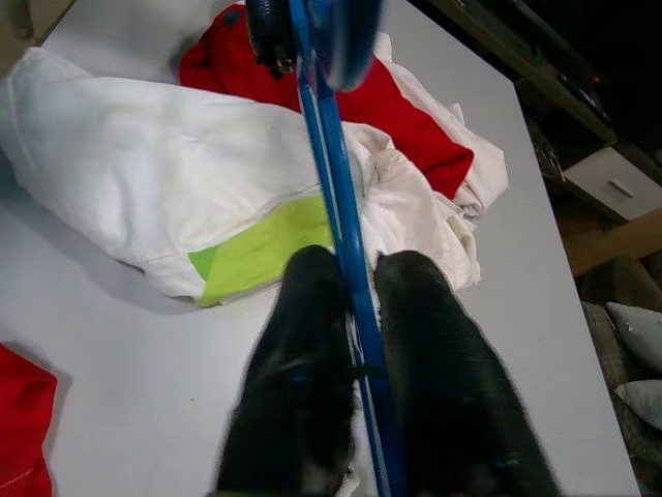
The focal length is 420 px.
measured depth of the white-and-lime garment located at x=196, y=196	0.285 m.
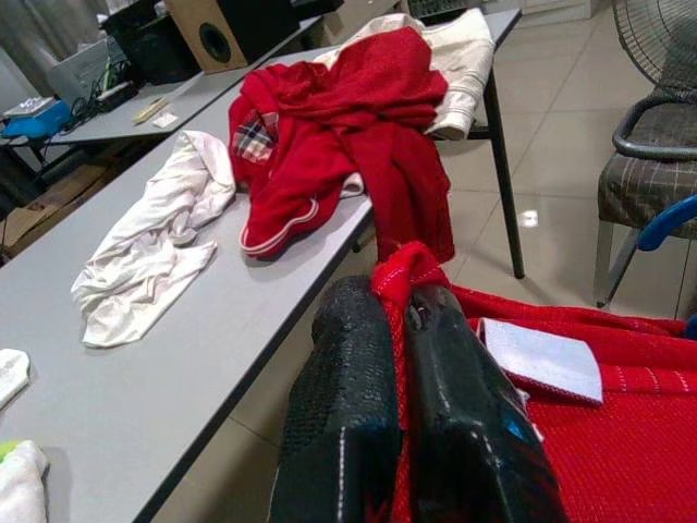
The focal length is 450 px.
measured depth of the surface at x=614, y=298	1.161 m.
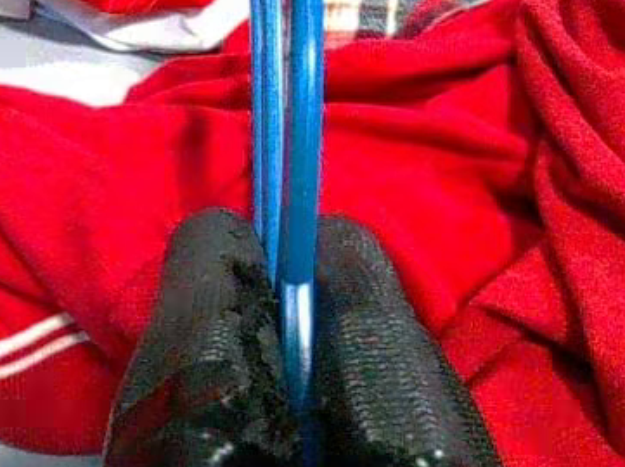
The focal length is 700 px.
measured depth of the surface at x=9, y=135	0.154 m.
